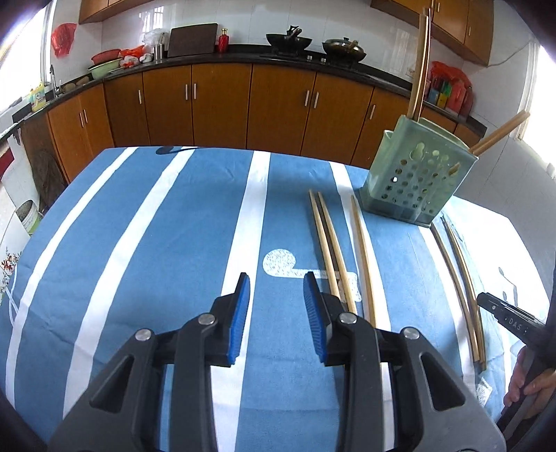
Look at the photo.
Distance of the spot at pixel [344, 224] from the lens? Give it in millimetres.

Estimated at 251 mm.

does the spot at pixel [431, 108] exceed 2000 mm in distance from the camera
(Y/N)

N.

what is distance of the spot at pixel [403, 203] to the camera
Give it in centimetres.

Its depth is about 25.6 cm.

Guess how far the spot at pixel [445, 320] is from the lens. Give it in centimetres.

It's roughly 16.9 cm from the lens.

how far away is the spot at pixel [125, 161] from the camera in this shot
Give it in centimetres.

I'd say 29.1 cm.

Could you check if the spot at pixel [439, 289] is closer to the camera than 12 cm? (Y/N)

N.

